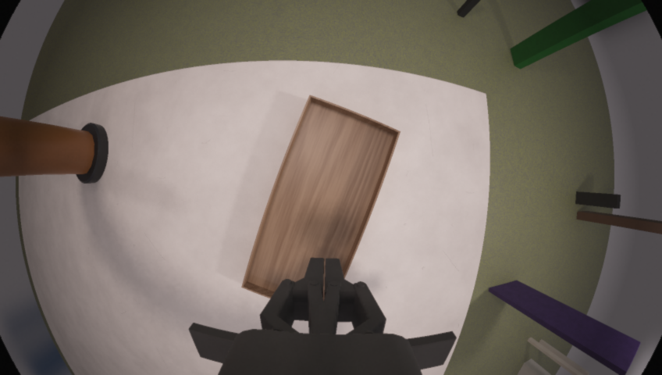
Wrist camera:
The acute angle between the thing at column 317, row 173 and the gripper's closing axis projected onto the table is 71°.
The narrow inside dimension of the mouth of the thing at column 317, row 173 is 9 cm.
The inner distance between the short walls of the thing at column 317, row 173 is 21 cm.
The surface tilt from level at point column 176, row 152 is 0°.
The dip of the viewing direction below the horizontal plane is 85°.
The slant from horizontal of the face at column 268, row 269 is 0°.
